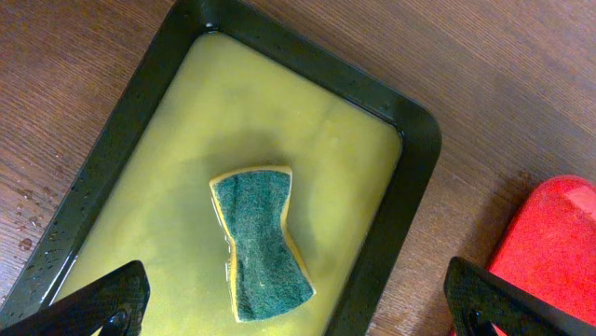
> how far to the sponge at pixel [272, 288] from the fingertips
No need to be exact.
10 cm
